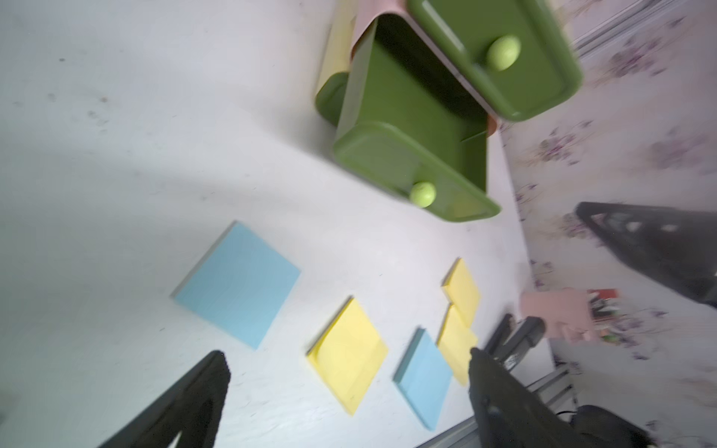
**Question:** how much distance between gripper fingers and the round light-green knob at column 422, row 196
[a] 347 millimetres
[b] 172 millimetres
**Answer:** [b]

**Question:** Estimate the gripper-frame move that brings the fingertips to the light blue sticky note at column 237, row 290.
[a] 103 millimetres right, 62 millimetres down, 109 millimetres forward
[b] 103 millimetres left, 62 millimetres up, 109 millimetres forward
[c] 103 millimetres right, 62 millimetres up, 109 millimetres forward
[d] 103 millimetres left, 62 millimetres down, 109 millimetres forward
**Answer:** [d]

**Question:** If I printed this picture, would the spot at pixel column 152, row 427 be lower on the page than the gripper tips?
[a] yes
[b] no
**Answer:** [a]

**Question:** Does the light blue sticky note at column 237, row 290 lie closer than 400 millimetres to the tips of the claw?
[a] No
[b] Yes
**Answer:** [b]

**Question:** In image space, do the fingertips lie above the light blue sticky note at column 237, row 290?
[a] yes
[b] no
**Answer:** [b]

